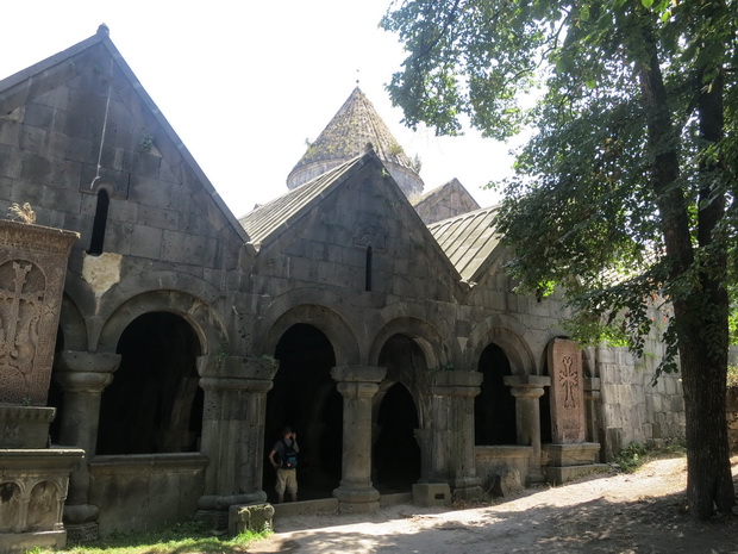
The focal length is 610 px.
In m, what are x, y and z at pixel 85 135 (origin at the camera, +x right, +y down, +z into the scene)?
(-3.95, -1.97, 8.51)

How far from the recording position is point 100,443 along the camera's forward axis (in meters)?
13.1

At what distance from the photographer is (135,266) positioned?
8461 millimetres

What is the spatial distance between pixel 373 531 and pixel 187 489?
2669 mm

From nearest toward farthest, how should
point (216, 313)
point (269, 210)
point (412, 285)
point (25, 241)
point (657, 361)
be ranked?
point (25, 241) < point (216, 313) < point (412, 285) < point (269, 210) < point (657, 361)

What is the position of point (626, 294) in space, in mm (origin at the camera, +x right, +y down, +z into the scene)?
(3328, 231, 7906)

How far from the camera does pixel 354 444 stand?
33.0 ft

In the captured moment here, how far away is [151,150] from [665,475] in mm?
10711

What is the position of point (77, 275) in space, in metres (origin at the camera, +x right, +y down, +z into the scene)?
(-3.80, -0.02, 8.00)

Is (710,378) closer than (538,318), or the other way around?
(710,378)

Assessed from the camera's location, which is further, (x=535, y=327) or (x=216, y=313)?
(x=535, y=327)

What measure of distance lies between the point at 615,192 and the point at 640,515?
449 cm

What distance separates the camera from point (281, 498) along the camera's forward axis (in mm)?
9883

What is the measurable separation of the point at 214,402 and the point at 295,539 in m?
2.21

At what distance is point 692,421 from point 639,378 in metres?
7.36

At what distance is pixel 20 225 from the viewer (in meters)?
7.07

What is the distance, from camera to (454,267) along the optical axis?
38.8ft

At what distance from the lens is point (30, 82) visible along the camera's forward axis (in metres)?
8.18

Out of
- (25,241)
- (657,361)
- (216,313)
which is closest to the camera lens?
(25,241)

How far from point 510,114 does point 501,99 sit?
38 centimetres

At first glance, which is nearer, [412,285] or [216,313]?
[216,313]

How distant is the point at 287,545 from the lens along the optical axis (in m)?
7.87

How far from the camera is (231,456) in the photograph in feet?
28.7
